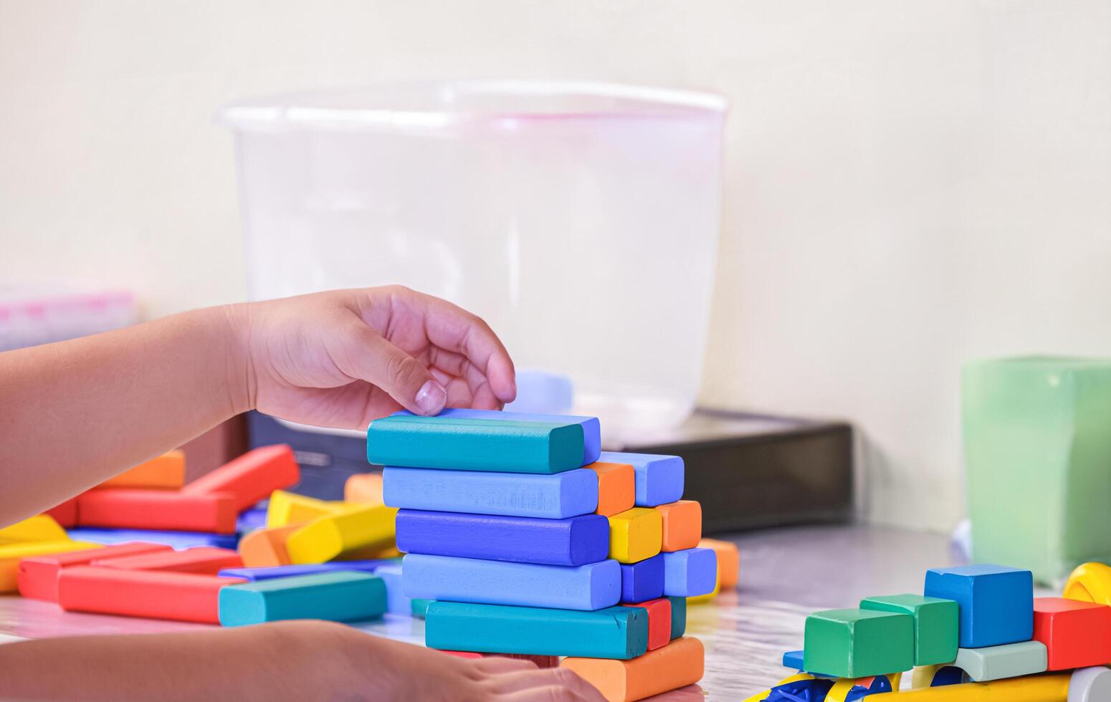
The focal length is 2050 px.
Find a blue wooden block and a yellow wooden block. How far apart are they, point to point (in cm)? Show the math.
Blue wooden block: pixel (537, 629), depth ~ 71.7 cm
Yellow wooden block: pixel (342, 534), depth ~ 93.8 cm
Difference across the image ~ 9.2 cm
Depth difference = 93.8 - 71.7 = 22.1 cm
Distance = sqrt(difference across the image**2 + depth difference**2) = sqrt(9.2**2 + 22.1**2) = 23.9 cm
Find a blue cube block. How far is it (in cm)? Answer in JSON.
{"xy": [987, 602], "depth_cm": 70.4}
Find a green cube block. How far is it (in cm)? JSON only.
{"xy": [858, 643], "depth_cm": 68.5}
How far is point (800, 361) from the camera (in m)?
1.16
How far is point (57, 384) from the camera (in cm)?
77.6
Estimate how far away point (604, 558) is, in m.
0.72
